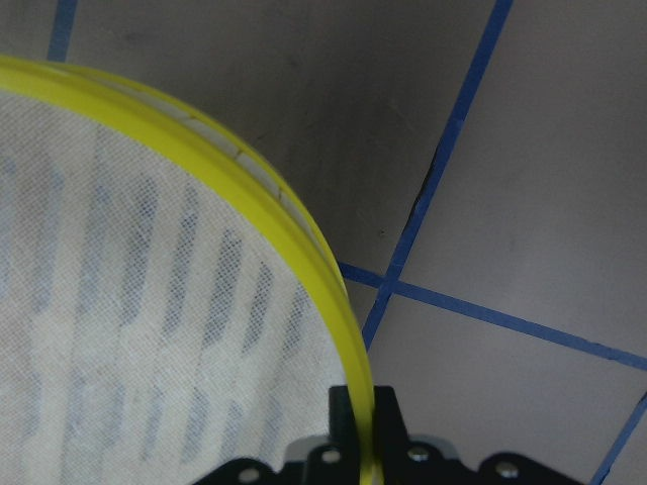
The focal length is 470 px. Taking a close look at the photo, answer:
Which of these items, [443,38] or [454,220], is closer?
[443,38]

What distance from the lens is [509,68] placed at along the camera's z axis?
11.31 inches

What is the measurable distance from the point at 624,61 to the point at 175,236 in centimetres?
29.6

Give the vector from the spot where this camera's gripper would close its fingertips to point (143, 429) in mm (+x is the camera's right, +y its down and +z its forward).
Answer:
(-78, 9, 9)

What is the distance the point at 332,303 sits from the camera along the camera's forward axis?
0.128m

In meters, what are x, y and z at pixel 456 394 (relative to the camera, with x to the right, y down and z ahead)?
(0.096, 0.117, 0.352)

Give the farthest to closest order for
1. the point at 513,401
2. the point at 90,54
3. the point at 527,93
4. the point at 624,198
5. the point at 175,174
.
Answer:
the point at 513,401 > the point at 624,198 > the point at 527,93 > the point at 90,54 > the point at 175,174

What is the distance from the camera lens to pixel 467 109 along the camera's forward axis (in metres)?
0.293

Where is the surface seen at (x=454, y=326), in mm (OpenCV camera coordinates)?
(90, 63, 335)

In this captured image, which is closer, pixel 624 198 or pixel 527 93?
pixel 527 93

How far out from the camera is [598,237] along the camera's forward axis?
0.324 m

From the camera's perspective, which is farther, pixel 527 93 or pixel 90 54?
pixel 527 93

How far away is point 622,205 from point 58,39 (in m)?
0.370

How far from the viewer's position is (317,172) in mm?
297

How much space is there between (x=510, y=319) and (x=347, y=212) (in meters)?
0.144

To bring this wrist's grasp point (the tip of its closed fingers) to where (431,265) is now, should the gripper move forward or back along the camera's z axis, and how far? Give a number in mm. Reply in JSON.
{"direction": "forward", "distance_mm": 161}

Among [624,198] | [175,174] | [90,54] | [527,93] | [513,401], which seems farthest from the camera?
[513,401]

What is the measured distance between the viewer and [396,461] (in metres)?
0.112

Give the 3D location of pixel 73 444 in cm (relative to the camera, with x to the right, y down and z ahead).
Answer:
(-9.5, 7.6, 17.2)

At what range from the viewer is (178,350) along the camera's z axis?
0.520 ft

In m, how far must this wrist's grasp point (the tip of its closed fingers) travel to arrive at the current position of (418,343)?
0.186

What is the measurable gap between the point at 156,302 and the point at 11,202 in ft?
0.170

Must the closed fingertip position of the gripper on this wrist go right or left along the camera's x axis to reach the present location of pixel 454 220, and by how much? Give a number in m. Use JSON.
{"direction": "right", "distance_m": 0.073}

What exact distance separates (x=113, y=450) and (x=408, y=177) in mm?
219

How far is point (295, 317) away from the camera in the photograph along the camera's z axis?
6.09 inches

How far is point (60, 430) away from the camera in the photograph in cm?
17.0

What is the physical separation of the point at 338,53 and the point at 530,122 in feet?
0.426
